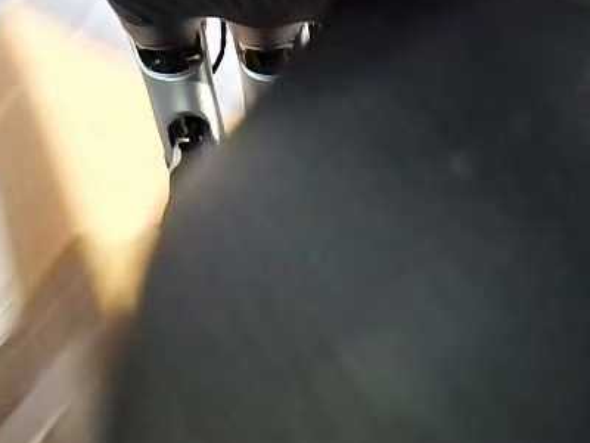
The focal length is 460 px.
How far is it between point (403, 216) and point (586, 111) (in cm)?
2.1

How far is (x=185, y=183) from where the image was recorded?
6.6 cm

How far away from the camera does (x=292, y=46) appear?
0.097 m

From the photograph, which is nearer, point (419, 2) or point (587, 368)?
point (587, 368)

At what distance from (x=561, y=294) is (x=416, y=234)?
15mm

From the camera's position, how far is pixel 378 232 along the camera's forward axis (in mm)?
51

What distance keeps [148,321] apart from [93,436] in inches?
2.41

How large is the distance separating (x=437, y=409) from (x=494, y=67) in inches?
1.50

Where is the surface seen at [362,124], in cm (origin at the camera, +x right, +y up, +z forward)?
(0.8, 1.1, 5.7)

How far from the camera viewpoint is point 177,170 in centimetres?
11.7

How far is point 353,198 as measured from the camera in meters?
0.054

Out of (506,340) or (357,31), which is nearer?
(506,340)

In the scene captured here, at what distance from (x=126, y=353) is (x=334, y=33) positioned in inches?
2.01

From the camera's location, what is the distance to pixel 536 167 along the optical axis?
0.048 metres

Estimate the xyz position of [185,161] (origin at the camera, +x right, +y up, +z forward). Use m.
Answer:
(-0.027, 0.014, 0.116)

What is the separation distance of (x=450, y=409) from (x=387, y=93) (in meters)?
0.036

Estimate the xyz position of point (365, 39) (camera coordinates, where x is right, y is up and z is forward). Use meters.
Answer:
(0.009, 0.023, 0.062)

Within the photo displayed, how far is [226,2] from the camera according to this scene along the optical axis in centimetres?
7.4

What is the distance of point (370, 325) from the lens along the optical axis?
4.7 cm

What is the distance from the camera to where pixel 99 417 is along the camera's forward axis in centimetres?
10.2
